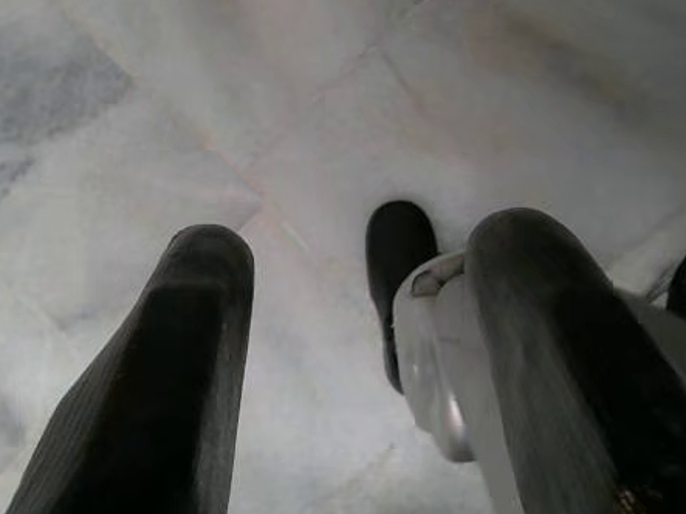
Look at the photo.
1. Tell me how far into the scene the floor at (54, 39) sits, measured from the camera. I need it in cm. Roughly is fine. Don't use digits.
sixty-two centimetres
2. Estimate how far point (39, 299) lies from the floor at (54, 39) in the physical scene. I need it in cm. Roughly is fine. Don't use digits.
twenty-seven centimetres
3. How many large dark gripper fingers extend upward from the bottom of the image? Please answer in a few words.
Two gripper fingers.
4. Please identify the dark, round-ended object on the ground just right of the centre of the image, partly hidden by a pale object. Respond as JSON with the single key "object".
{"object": "black shoe"}
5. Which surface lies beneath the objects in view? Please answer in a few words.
A pale, marble-like floor.
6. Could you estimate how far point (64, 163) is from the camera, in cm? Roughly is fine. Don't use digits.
sixty-three centimetres
